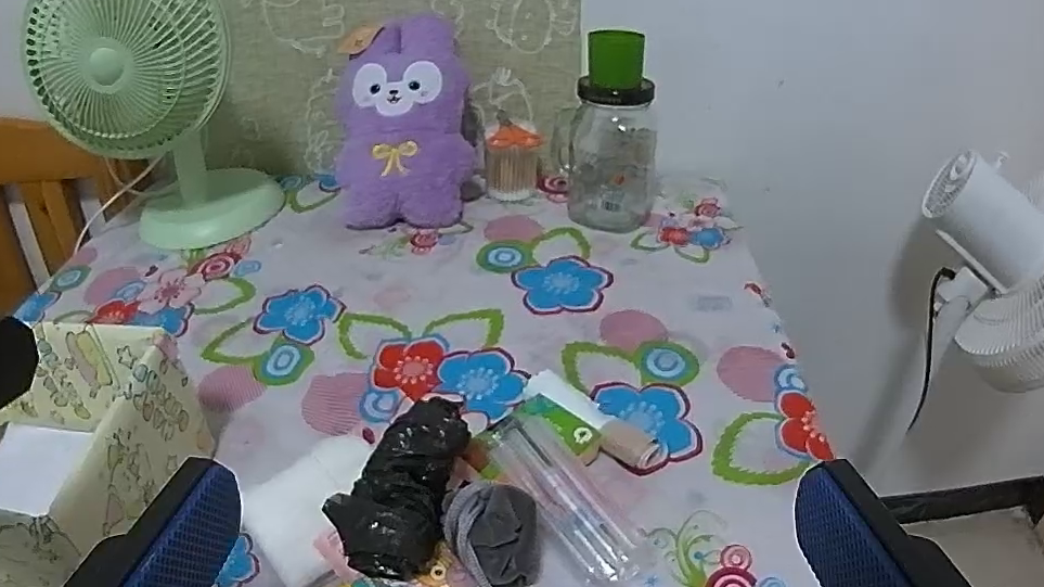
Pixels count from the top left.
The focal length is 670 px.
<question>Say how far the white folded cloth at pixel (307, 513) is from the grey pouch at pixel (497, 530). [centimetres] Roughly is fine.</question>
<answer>Roughly 11 cm.</answer>
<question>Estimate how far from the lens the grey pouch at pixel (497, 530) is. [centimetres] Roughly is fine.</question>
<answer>It's 29 cm away.</answer>
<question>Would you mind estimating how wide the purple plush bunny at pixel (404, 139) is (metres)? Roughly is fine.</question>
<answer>Just about 0.12 m.</answer>
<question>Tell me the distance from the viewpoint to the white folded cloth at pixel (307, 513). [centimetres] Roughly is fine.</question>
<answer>Depth: 33 cm.</answer>
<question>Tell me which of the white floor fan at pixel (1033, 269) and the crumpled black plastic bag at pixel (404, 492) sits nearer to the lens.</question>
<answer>The crumpled black plastic bag is closer.</answer>
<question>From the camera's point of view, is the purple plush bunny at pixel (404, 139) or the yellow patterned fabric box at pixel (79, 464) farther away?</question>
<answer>Looks like the purple plush bunny.</answer>
